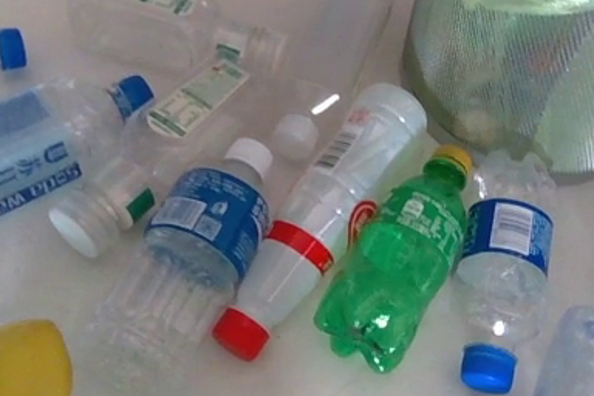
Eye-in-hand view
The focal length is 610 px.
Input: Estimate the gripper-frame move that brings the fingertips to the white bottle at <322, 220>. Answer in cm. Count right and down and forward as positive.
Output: [-2.7, 14.1, 24.0]
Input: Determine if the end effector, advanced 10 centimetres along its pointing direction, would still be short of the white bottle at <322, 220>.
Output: Yes.
